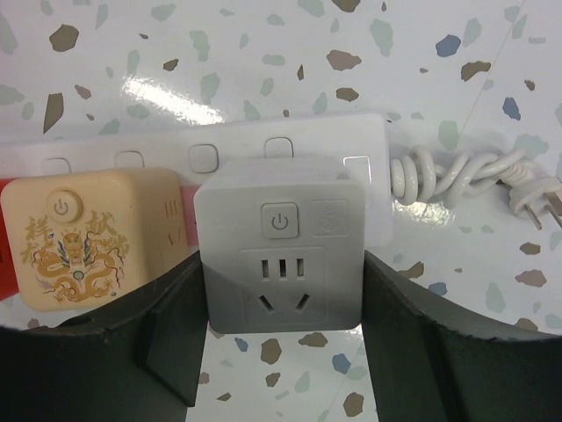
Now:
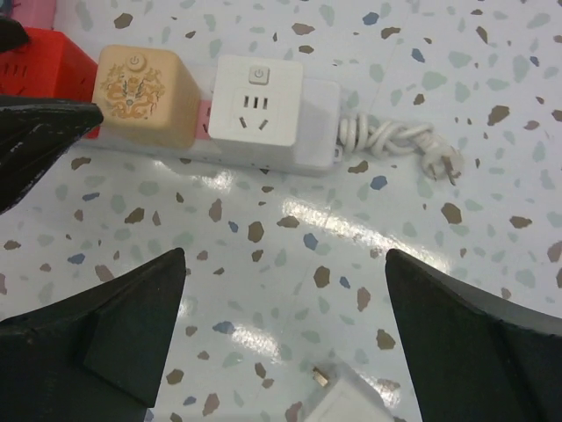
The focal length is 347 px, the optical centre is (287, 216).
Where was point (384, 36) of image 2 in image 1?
[465, 76]
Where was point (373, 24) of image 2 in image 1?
[451, 55]
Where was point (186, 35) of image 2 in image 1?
[164, 66]
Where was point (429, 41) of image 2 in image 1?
[532, 86]
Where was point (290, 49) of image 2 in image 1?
[323, 94]
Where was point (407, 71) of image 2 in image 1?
[492, 133]
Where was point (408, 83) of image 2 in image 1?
[493, 151]
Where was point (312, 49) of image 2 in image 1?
[356, 95]
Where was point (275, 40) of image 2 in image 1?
[300, 77]
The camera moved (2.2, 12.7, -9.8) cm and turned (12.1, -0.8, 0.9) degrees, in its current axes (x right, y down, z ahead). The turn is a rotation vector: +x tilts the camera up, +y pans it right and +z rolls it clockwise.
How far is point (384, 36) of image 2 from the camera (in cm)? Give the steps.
Same point in image 1: (465, 76)
Lens distortion: small
Without the rotation = (465, 76) rotated by (-12.1, 0.8, -0.9) degrees = (459, 152)
Disparity in y = 152 - 36 = 116 px
Pixels from centre = 152 - 216 = -64 px
Depth = (focal length · move down - pixels from centre · move ahead) / disparity = (347 · 12.7 - (-64) · (-9.8)) / 116 = (4406.9 - 627.2) / 116 = 3779.7 / 116 = 32.6 cm
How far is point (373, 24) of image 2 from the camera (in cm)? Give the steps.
Same point in image 1: (451, 55)
Lens distortion: small
Without the rotation = (451, 55) rotated by (-12.1, 0.8, -0.9) degrees = (443, 134)
Disparity in y = 134 - 24 = 110 px
Pixels from centre = 134 - 216 = -82 px
Depth = (focal length · move down - pixels from centre · move ahead) / disparity = (347 · 12.7 - (-82) · (-9.8)) / 110 = (4406.9 - 803.6) / 110 = 3603.3 / 110 = 32.8 cm
